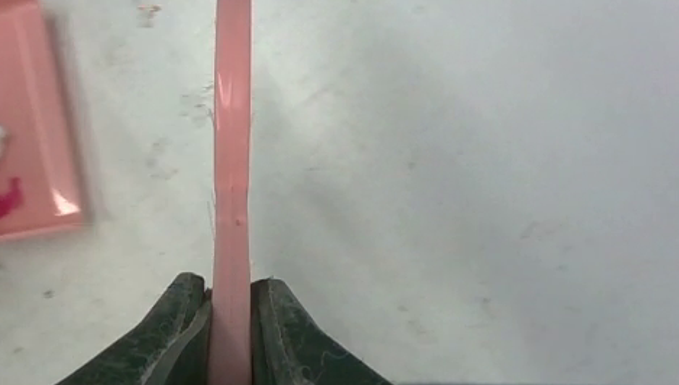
the spot at <437, 282> z-depth:
39 centimeters.
the spot at <364, 316> z-depth:
39 centimeters.
the spot at <521, 119> z-depth:
39 centimeters.
the spot at <200, 61> z-depth:
38 centimeters.
the spot at <671, 73> z-depth:
40 centimeters.
the spot at <290, 62> z-depth:
38 centimeters.
